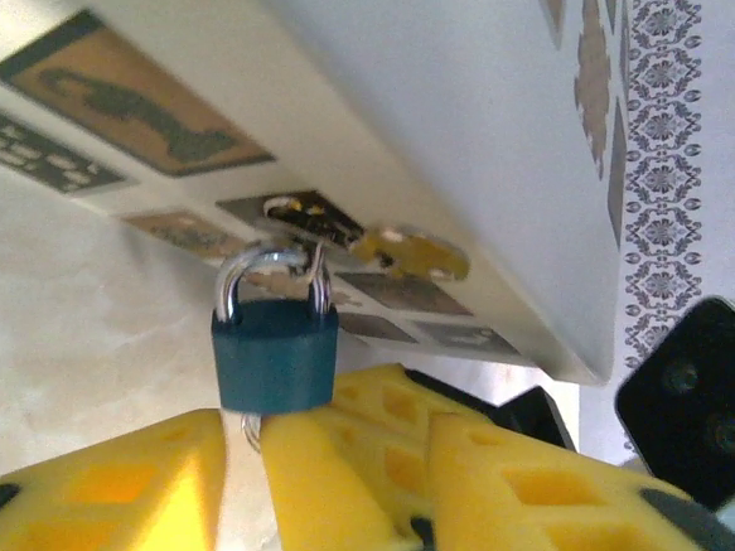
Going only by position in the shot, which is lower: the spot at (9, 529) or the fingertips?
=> the spot at (9, 529)
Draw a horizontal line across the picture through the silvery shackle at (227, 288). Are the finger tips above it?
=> no
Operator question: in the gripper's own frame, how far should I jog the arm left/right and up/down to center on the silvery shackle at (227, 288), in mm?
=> 19 millimetres left / 26 millimetres up
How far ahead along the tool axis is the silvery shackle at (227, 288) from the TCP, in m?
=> 0.011 metres
